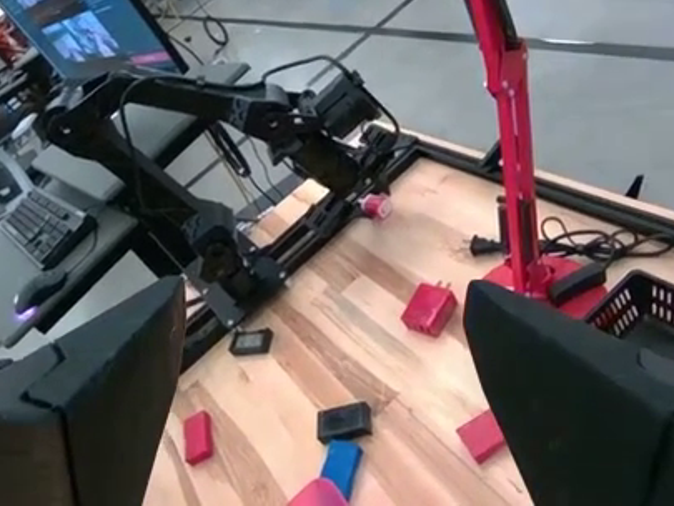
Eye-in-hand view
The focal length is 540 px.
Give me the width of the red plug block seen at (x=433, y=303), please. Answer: 4.9 cm
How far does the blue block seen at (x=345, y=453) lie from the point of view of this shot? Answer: 58.6 cm
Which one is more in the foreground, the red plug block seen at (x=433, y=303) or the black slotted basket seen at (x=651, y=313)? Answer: the black slotted basket
